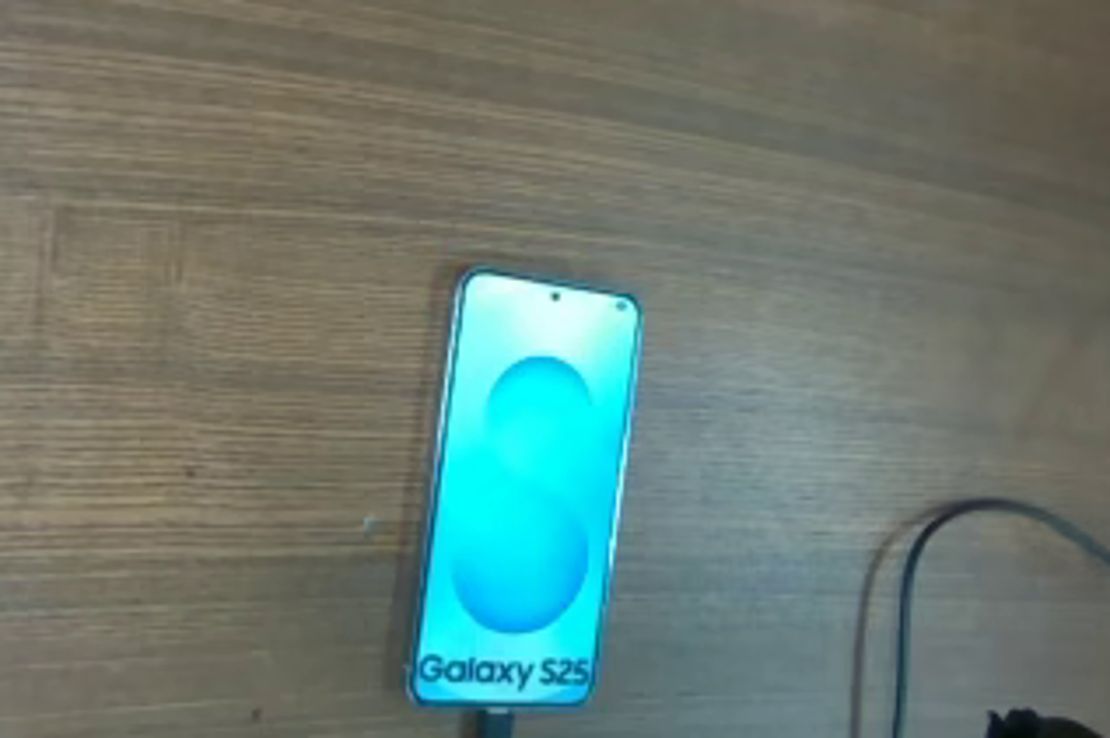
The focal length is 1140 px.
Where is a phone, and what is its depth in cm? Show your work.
Location: (540, 351)
Opposite edges: (500, 703), (551, 286)
Apparent span = sqrt((551 - 500)^2 + (703 - 286)^2) = 420 px
Actual span ≈ 14.3 cm
Distance from the camera = focal length * actual span / apparent span = 1140 * 14.3 / 420 = 38.8 cm
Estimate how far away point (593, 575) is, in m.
0.398
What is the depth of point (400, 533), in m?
0.378
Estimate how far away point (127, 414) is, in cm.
34.2
